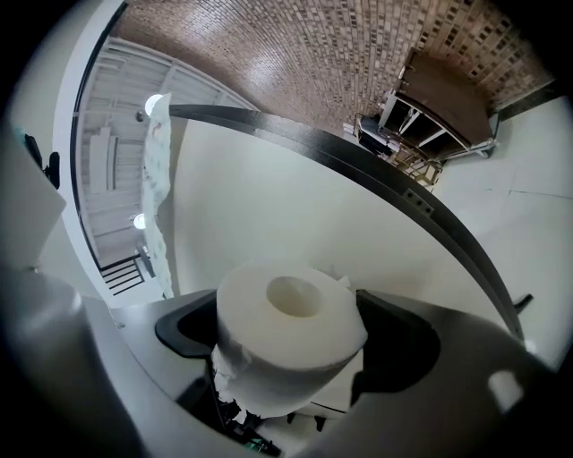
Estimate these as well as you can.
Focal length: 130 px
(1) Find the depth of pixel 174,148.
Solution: Approx. 25.1 cm.
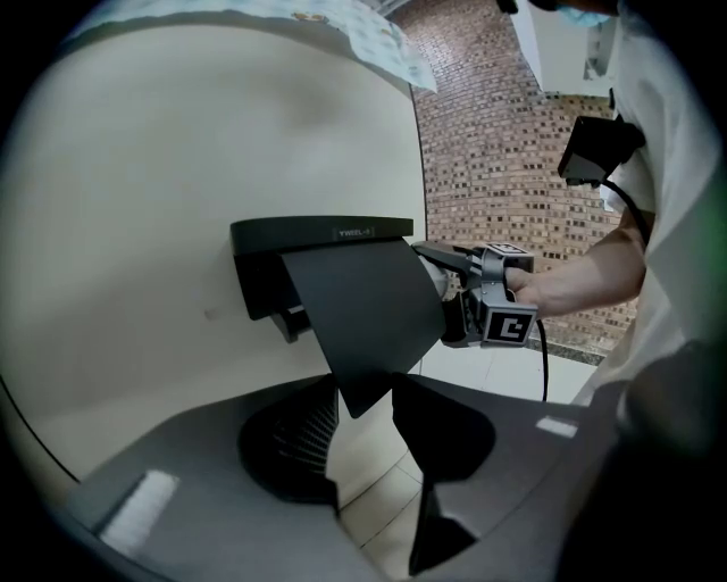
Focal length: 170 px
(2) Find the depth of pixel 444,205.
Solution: Approx. 161.7 cm.
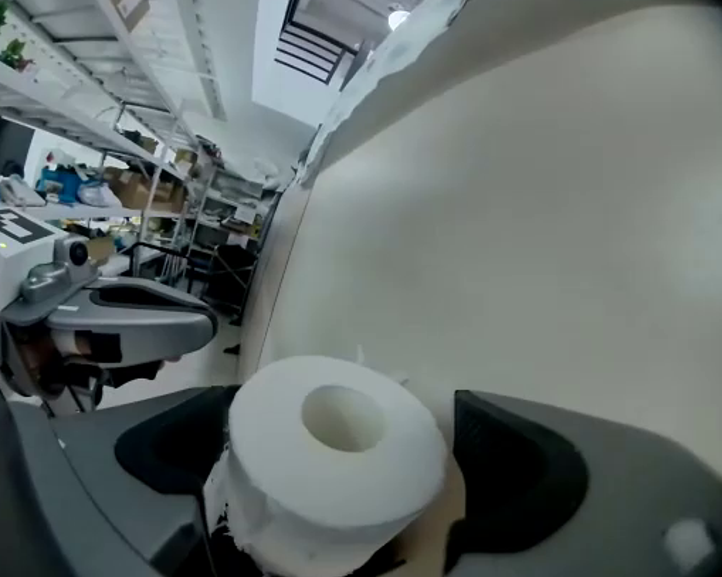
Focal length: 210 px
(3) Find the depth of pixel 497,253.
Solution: Approx. 10.0 cm.
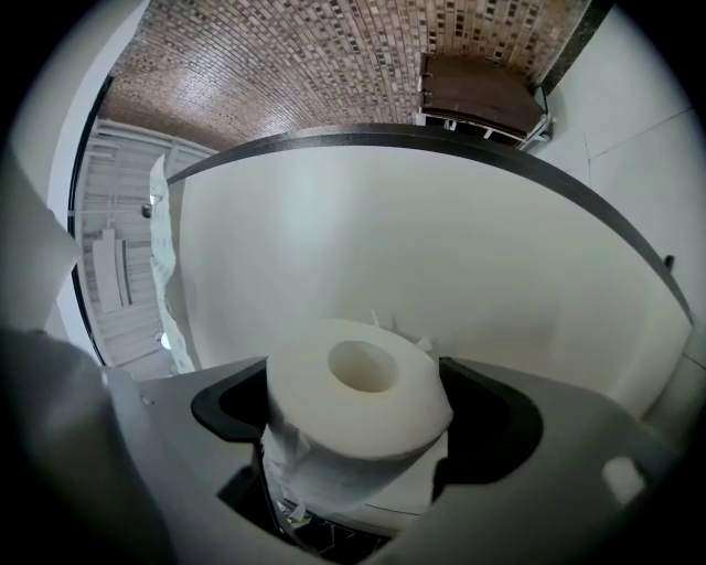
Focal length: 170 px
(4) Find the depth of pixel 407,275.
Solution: Approx. 12.9 cm.
